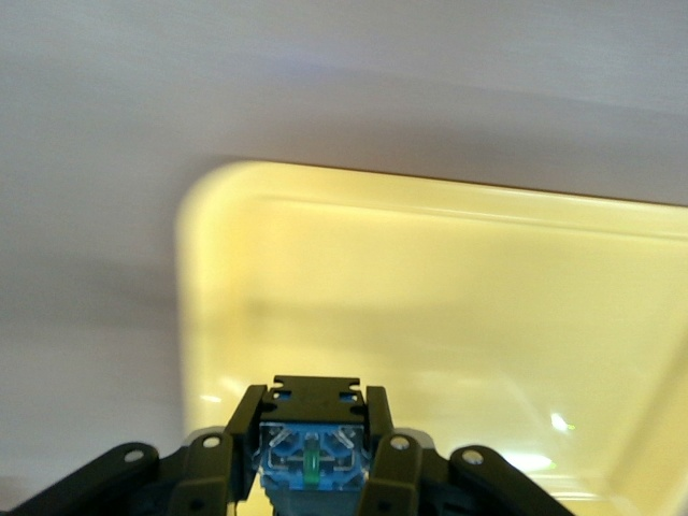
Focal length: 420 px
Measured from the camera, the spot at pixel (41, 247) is 21.1 cm away.
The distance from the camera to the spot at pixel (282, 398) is 14.5 cm.
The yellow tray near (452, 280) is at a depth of 23.3 cm.
